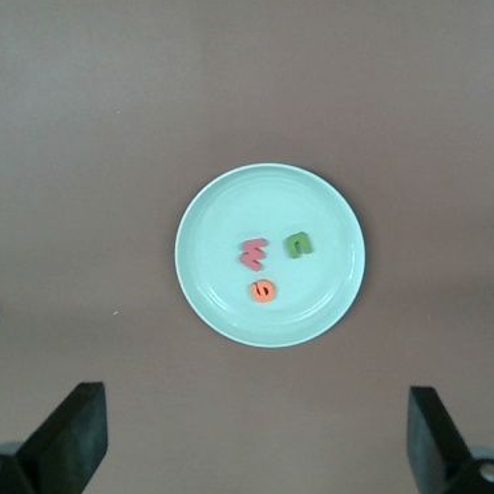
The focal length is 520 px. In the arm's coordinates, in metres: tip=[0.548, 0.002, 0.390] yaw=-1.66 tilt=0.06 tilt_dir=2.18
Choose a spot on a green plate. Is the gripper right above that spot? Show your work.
Green plate: at (319, 302)
Where the gripper would land: (297, 211)
Error right in the picture ≈ 0.022 m
Error up in the picture ≈ -0.098 m
Picture right, in the arm's axes = (cos(yaw), sin(yaw)) = (cos(-1.66), sin(-1.66)) = (-0.089, -0.996)
Picture up, in the arm's axes = (-sin(yaw), cos(yaw)) = (0.996, -0.089)
Move = error right * picture right + error up * picture up = 0.022 * (-0.089, -0.996) + (-0.098) * (0.996, -0.089) = (-0.100, -0.013) m
Goal = tip + move = (0.548, 0.002) + (-0.100, -0.013) = (0.448, -0.011) m
Distance to move = sqrt((-0.100)^2 + (-0.013)^2) = 0.101 m
Lined up (within 0.02 m)? 0.101 >= 0.02, so no
